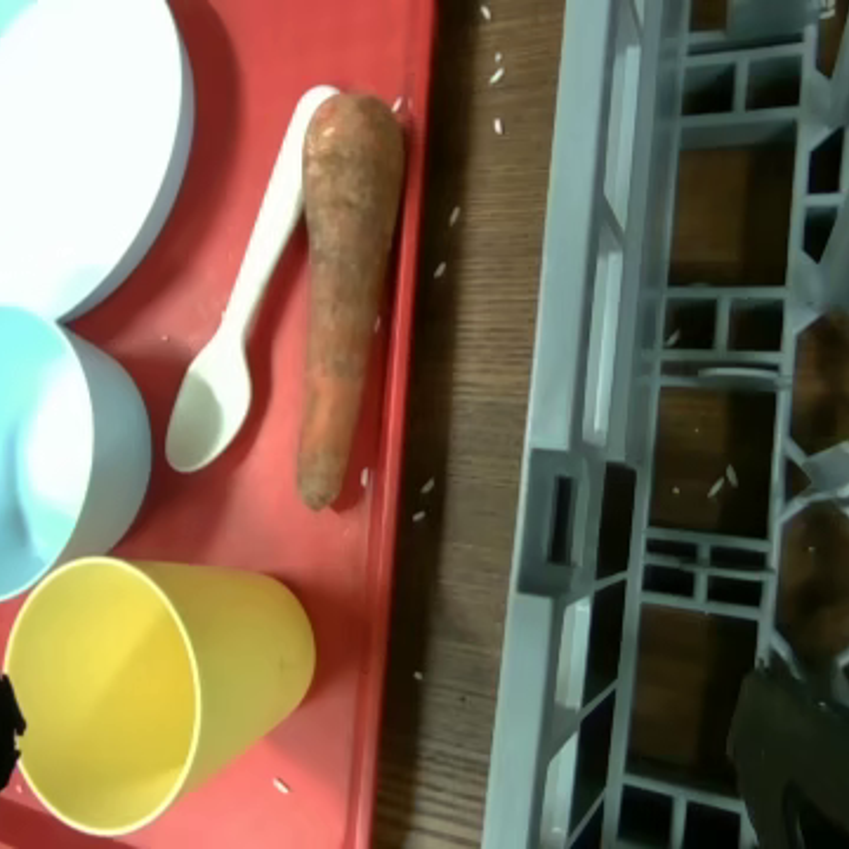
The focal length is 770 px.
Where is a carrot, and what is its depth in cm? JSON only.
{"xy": [340, 281], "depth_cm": 26.4}
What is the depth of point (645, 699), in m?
0.231
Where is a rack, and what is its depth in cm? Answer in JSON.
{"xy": [803, 354], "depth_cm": 22.1}
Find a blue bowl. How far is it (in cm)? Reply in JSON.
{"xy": [10, 461], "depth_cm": 34.8}
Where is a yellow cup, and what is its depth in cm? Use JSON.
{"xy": [154, 694], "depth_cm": 27.2}
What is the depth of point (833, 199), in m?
0.208
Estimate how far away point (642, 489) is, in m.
0.224
